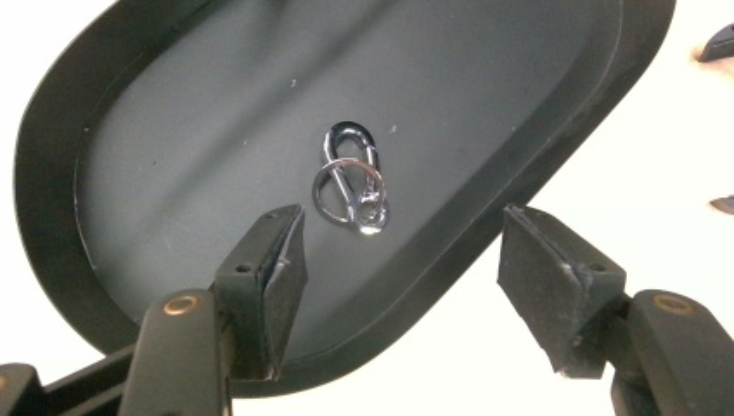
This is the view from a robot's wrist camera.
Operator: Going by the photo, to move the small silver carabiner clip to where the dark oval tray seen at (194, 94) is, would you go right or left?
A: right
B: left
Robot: B: left
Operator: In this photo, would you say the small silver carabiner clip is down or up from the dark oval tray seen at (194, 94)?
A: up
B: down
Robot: B: down
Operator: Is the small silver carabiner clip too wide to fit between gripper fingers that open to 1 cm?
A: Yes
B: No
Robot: A: Yes
